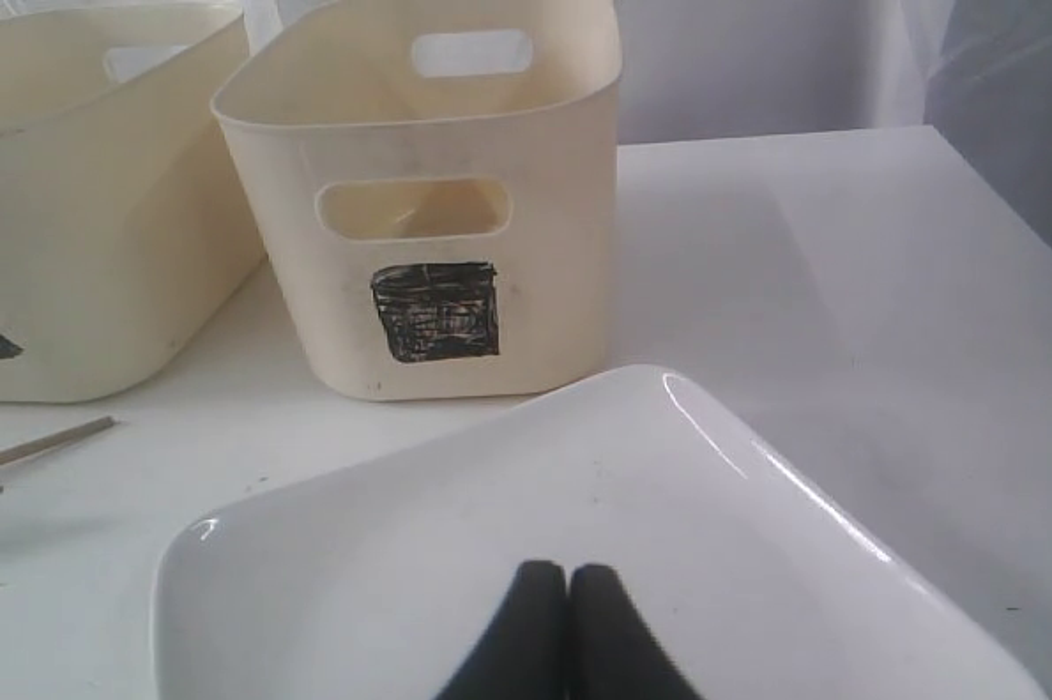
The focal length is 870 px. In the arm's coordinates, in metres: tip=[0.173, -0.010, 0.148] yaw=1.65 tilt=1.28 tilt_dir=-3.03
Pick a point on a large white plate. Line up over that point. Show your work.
Large white plate: at (356, 585)
Spot straight below the gripper: below the image
Offset right in the image ≈ -0.091 m
Offset up in the image ≈ 0.141 m
Image right, in the arm's axes = (cos(yaw), sin(yaw)) = (cos(1.65), sin(1.65)) = (-0.079, 0.997)
Image up, in the arm's axes = (-sin(yaw), cos(yaw)) = (-0.997, -0.079)
Move = offset right × image right + offset up × image up = -0.091 × (-0.079, 0.997) + 0.141 × (-0.997, -0.079) = (-0.133, -0.102) m
Target = tip + move = (0.173, -0.010) + (-0.133, -0.102) = (0.040, -0.112) m
Length of the move = √((-0.133)² + (-0.102)²) = 0.168 m
Lined up before the move (within 0.02 m)? 0.168 ≥ 0.02, so no
